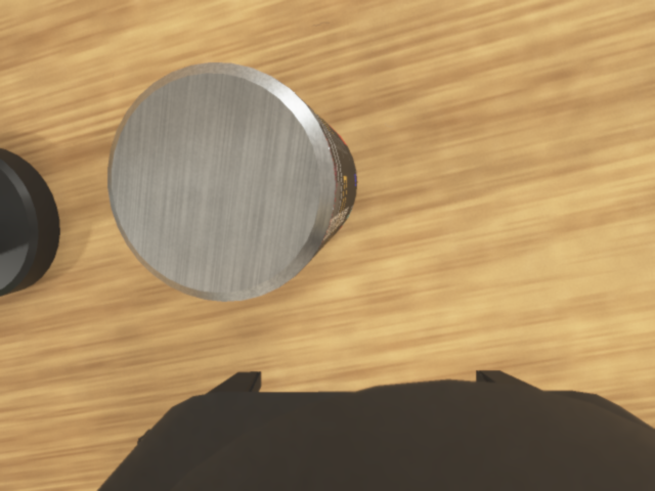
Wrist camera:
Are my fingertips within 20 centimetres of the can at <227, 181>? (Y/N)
Y
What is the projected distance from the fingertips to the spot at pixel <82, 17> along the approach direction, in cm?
10.7 centimetres
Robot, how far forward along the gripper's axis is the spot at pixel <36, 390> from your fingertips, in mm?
133 millimetres
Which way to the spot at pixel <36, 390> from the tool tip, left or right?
left
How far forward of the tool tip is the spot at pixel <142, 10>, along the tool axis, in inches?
4.1 inches
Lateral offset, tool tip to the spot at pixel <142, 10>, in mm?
left 114 millimetres
